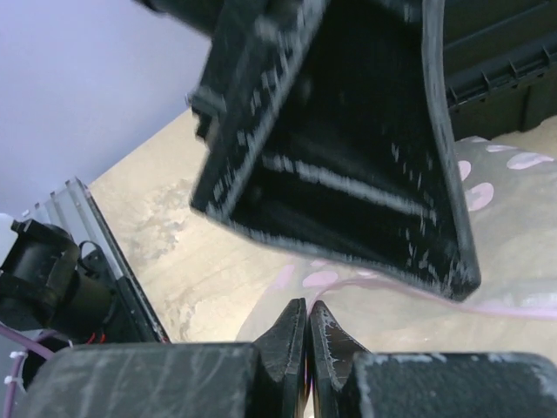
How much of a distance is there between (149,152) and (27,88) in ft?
0.597

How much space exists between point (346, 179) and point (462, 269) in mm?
44

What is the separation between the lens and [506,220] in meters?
0.346

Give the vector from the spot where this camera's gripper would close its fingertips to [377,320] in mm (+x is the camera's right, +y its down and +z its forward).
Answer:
(81, 66, 200)

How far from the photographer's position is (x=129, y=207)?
1.918 feet

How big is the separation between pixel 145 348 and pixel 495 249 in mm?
370

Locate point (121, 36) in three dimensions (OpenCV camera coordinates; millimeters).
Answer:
(-237, -262, 596)

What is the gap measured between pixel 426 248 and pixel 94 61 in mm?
630

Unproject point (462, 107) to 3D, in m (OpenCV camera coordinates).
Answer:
(0.165, -0.091, 0.325)

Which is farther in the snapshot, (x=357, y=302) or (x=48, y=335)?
(x=48, y=335)

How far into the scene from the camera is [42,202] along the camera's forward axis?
669 millimetres

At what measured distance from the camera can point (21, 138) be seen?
60.0cm

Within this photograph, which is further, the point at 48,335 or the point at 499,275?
the point at 48,335

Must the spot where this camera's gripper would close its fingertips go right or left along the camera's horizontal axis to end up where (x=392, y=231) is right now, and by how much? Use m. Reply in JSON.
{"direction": "right", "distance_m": 0.021}

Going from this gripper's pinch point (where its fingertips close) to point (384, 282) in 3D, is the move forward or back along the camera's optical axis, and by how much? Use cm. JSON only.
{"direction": "forward", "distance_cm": 21.9}

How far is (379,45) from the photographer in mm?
83

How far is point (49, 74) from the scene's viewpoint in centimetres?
57.5

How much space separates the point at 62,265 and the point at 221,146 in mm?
364

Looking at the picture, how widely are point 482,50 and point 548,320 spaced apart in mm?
233

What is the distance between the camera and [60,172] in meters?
0.659

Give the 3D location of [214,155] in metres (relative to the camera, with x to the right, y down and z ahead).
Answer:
(-0.014, -0.012, 0.088)

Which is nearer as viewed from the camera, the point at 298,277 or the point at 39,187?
the point at 298,277

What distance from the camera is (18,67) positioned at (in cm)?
55.2

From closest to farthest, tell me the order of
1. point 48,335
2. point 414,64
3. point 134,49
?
point 414,64, point 48,335, point 134,49

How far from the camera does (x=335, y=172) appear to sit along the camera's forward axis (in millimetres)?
98

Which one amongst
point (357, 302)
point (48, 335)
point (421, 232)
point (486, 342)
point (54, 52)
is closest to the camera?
point (421, 232)

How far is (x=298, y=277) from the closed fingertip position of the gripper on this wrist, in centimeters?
26.1
